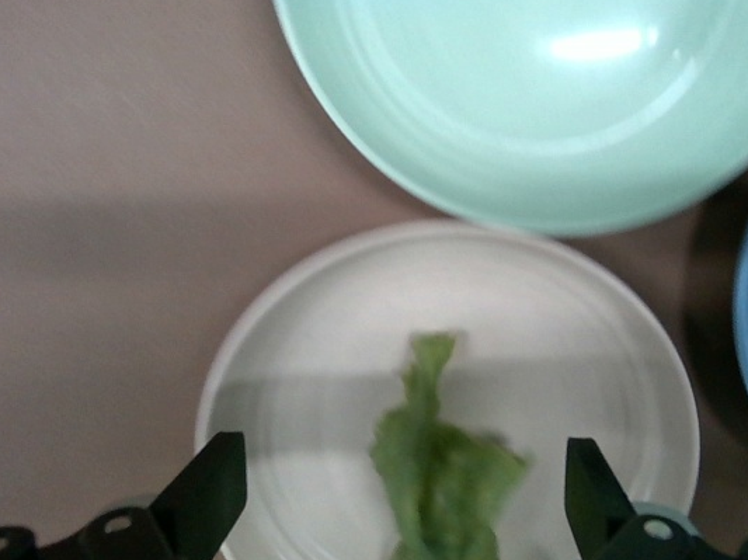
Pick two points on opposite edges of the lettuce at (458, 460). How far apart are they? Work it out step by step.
Real span ≈ 6.2 cm
Edges: (372, 460), (529, 460)
Apparent span = 529 - 372 = 157 px
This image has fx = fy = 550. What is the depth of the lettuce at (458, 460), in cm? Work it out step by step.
Depth = focal length * real span / apparent span = 550 * 6.2 / 157 = 21.7 cm
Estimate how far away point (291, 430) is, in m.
0.224
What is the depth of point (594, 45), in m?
0.198
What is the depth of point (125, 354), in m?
0.227
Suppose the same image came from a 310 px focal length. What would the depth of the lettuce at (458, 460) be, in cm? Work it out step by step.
Depth = focal length * real span / apparent span = 310 * 6.2 / 157 = 12.2 cm
